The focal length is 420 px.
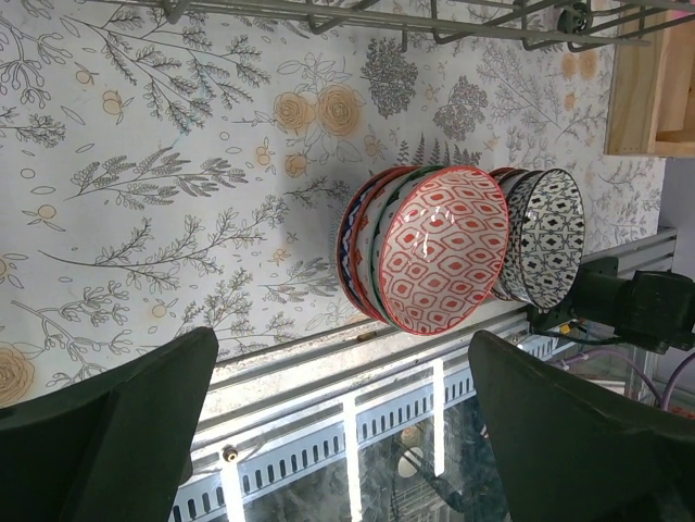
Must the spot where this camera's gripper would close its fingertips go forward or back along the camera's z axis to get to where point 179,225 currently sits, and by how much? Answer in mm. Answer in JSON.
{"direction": "forward", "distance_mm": 139}

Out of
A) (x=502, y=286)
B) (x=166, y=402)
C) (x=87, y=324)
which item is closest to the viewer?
(x=166, y=402)

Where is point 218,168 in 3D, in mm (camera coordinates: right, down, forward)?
(-92, -70, 295)

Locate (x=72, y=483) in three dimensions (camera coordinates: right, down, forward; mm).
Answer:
(-49, 38, 73)

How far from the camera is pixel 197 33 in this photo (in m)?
0.272

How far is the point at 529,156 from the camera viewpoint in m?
0.475

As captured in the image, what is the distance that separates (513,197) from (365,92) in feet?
0.481

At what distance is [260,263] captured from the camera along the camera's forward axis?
1.065ft

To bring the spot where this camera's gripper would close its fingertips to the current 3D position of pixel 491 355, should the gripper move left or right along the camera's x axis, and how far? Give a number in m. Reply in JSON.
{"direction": "right", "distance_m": 0.046}

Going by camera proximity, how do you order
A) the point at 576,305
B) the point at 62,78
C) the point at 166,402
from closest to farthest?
the point at 166,402
the point at 62,78
the point at 576,305

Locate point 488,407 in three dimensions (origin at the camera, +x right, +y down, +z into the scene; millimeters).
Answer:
(42, 43, 128)

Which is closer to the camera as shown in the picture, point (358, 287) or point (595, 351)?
point (358, 287)

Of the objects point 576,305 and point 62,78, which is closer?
point 62,78

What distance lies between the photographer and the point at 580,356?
0.623 m

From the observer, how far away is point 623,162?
0.592 meters

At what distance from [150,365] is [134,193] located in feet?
0.671

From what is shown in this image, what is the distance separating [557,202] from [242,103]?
0.280 meters

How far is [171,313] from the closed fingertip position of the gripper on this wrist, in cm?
19.1

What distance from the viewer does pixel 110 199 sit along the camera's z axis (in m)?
0.263

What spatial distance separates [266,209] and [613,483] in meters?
0.284

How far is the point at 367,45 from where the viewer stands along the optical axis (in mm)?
340

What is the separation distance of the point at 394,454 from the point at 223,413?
0.662 feet

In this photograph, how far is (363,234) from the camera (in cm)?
27.1

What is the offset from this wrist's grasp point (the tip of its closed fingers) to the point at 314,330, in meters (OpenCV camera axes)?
(-0.027, 0.035, 0.213)

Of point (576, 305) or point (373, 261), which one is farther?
point (576, 305)

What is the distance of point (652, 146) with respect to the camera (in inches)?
20.58

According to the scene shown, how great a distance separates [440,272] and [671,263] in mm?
649
